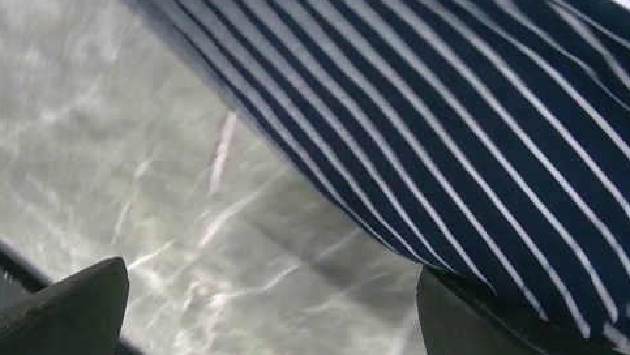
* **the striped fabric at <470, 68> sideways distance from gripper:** 48 mm right.
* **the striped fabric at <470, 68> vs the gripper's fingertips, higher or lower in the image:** Higher.
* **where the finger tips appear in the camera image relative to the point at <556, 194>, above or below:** Below.
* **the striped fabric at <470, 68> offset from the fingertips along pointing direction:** 21 mm.
